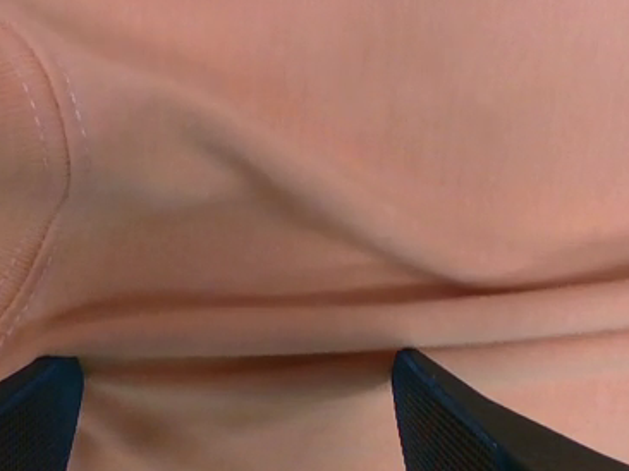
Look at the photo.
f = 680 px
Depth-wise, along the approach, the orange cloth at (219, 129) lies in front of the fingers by 25 mm.
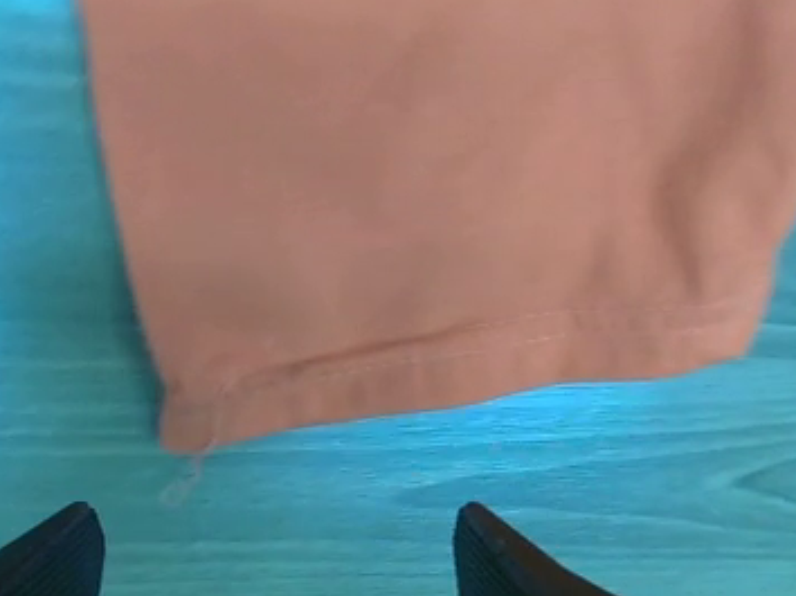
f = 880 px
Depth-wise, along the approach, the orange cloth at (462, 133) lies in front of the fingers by 85 mm.
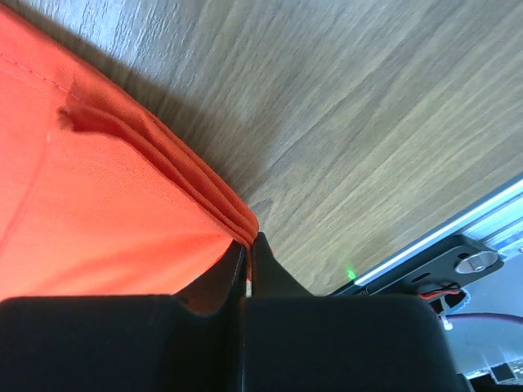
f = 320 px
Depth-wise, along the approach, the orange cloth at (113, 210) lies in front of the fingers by 18 mm.
